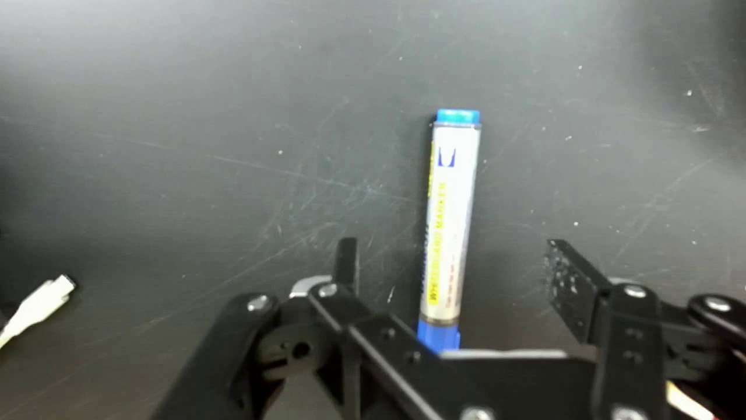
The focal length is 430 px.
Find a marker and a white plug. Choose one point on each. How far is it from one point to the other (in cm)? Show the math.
Marker: at (452, 215), depth: about 17.9 cm
White plug: at (44, 309), depth: about 19.3 cm
Difference across the image: about 18.7 cm
Depth difference = 19.3 - 17.9 = 1.4 cm
Straight-line distance = sqrt(difference across the image^2 + depth difference^2) = sqrt(18.7^2 + 1.4^2) = 18.8 cm
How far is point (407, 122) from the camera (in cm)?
18.2
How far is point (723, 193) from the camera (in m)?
0.193
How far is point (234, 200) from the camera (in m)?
0.188
